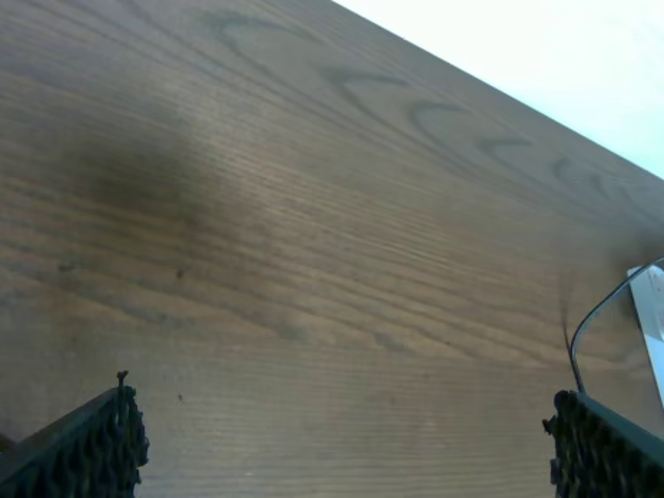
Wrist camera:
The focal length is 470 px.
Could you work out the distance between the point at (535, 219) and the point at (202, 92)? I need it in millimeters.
~387mm
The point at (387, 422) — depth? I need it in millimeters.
~334mm
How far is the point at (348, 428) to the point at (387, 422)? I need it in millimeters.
~33mm
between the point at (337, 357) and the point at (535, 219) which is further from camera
the point at (535, 219)
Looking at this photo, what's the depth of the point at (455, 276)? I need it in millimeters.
~426mm
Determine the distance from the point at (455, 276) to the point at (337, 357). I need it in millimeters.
~153mm
